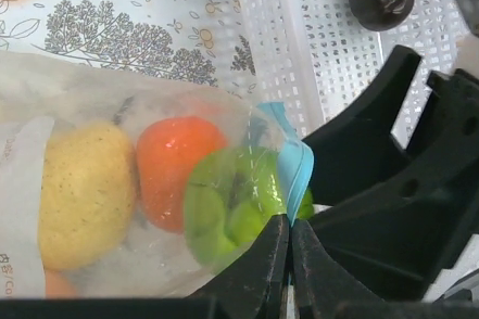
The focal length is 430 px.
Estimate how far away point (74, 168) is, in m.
0.224
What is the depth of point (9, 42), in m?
0.265
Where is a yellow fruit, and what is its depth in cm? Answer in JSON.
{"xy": [88, 189], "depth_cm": 22.6}
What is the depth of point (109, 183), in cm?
23.1
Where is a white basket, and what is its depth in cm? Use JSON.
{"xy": [327, 53], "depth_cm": 44.3}
